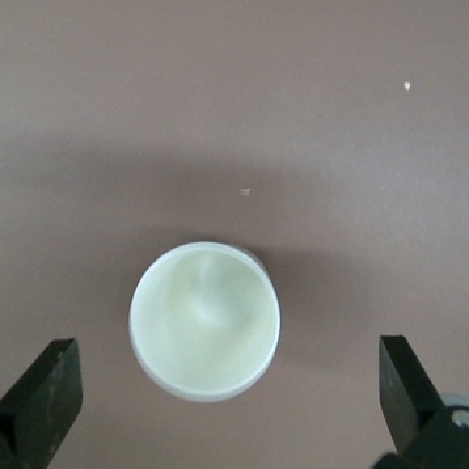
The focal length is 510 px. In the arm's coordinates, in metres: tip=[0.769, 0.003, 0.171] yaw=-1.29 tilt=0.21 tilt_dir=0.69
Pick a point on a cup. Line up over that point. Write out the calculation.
Cup: at (205, 305)
Going straight down, the gripper lands at: (265, 271)
Error right in the image ~ -0.041 m
Error up in the image ~ -0.024 m
Image right, in the arm's axes = (cos(yaw), sin(yaw)) = (cos(-1.29), sin(-1.29)) = (0.277, -0.961)
Image up, in the arm's axes = (-sin(yaw), cos(yaw)) = (0.961, 0.277)
Move = error right * image right + error up * image up = -0.041 * (0.277, -0.961) + (-0.024) * (0.961, 0.277) = (-0.034, 0.033) m
Target = tip + move = (0.769, 0.003) + (-0.034, 0.033) = (0.735, 0.036) m
Distance to move = sqrt((-0.034)**2 + 0.033**2) = 0.047 m
Lined up already (within 0.02 m)? 0.047 >= 0.02, so no
